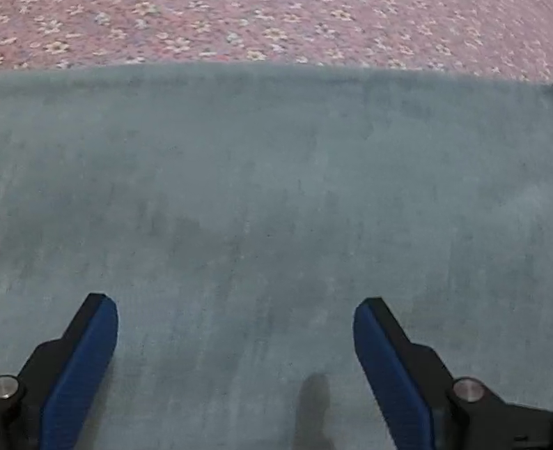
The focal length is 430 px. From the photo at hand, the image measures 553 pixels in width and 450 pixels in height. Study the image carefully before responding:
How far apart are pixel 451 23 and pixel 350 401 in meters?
0.250

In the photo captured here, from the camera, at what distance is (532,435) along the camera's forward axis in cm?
7.3

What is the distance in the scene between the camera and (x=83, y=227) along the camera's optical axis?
0.142 meters

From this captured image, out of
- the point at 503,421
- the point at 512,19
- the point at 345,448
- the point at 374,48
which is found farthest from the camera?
the point at 512,19

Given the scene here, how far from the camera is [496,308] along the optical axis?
0.535 feet

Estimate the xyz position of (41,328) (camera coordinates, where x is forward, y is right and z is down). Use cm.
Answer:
(12.4, -7.7, 3.6)

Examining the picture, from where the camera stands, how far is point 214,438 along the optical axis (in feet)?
0.399

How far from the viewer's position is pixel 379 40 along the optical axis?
8.86 inches

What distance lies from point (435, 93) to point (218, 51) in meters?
0.116

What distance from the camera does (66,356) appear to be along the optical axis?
0.085 metres

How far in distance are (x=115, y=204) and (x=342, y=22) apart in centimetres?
16.5

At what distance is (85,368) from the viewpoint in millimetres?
91

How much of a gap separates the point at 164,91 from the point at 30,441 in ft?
0.486

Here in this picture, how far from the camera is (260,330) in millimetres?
141

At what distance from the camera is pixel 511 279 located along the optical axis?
0.559 ft

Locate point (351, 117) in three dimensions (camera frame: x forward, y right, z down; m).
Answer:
(0.189, 0.035, -0.048)

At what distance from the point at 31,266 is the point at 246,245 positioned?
0.077 metres

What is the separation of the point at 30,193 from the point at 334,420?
13.5cm

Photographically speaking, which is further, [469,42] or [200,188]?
[469,42]

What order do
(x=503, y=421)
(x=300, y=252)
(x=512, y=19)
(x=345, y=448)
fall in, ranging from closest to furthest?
(x=503, y=421) → (x=345, y=448) → (x=300, y=252) → (x=512, y=19)

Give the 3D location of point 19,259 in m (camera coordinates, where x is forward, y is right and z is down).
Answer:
(0.132, -0.090, 0.014)

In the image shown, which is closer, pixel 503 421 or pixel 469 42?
pixel 503 421

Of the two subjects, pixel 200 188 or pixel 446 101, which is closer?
pixel 200 188
